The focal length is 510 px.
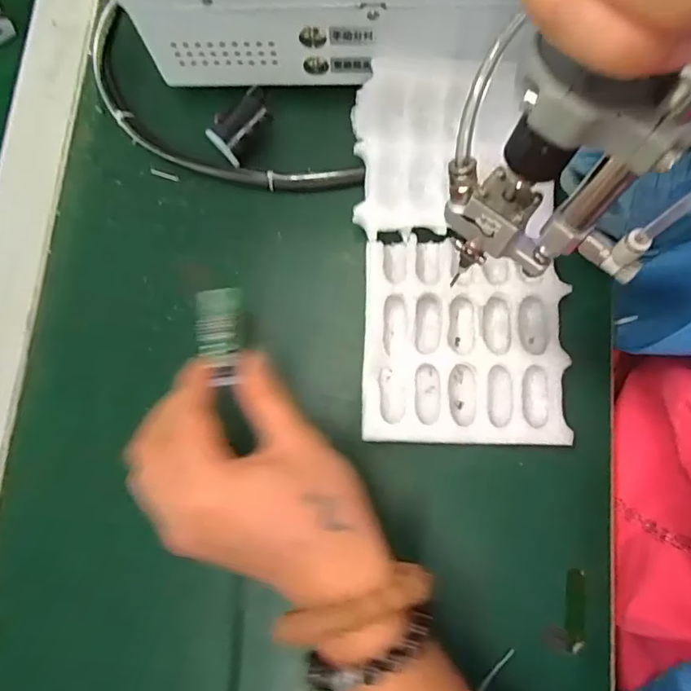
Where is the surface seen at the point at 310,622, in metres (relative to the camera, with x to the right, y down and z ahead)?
(-0.015, 0.121, 0.220)

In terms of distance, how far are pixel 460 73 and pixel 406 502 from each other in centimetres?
28.7

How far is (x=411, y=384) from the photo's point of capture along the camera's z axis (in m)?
0.33

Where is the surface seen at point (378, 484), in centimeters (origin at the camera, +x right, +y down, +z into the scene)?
(2.2, 9.1, 33.0)

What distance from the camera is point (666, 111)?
14.2 cm

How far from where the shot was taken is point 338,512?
0.23m

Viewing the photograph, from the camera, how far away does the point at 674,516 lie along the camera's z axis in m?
0.30

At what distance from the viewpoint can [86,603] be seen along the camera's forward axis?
345 millimetres

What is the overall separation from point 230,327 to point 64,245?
0.17 meters

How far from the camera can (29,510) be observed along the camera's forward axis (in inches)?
13.35

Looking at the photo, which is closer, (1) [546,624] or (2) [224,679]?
(1) [546,624]

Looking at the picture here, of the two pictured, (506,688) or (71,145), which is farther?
(71,145)

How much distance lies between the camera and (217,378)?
0.26 meters

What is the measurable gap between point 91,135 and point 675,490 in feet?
1.51

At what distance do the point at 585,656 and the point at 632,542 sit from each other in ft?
0.24

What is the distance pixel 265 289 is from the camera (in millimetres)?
354

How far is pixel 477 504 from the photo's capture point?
0.33 m

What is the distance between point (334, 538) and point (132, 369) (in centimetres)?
21.1

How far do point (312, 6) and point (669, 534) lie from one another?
1.231 feet

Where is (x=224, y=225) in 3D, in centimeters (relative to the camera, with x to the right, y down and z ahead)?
(-8.6, -8.6, 36.1)
